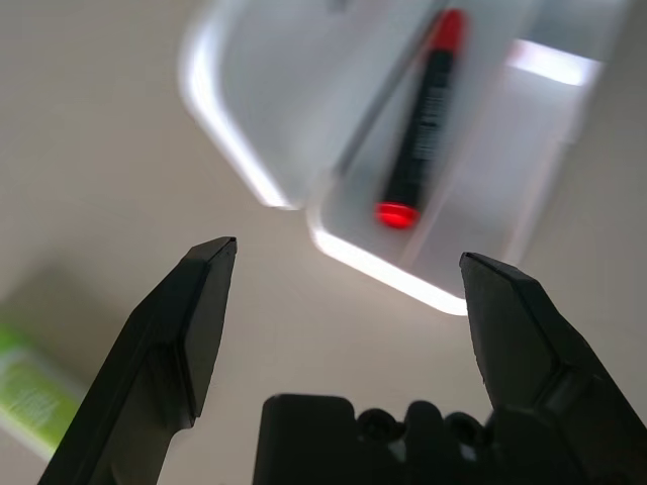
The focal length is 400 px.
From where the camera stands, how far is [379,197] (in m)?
0.18

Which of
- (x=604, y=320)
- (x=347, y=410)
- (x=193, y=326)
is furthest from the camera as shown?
(x=604, y=320)

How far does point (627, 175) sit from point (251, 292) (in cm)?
17.5

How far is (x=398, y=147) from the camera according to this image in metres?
0.18

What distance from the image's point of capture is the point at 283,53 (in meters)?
0.21

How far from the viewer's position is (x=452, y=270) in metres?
0.16

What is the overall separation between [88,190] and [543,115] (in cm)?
22.9

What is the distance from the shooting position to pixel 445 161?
0.593 ft

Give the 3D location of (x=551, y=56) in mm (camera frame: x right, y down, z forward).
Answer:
(110, -91, 190)

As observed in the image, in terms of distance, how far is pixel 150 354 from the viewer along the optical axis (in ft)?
0.24

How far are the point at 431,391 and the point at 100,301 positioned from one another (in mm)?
153

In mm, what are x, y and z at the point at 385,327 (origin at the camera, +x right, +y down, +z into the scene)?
(26, 34, 166)

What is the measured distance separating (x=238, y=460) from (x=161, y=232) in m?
0.11

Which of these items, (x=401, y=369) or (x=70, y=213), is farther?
(x=70, y=213)

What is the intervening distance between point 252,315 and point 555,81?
7.02 inches

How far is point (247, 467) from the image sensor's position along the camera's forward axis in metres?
0.15

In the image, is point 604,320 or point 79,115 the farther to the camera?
point 79,115

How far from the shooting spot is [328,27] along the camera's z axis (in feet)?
0.70

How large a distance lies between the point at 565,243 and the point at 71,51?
0.30 m

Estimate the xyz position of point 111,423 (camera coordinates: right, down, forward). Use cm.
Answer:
(-3.4, 2.9, 6.3)

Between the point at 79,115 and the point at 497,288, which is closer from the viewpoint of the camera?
the point at 497,288

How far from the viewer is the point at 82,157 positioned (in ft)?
0.71

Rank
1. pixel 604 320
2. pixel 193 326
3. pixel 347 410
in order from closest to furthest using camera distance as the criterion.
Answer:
1. pixel 347 410
2. pixel 193 326
3. pixel 604 320
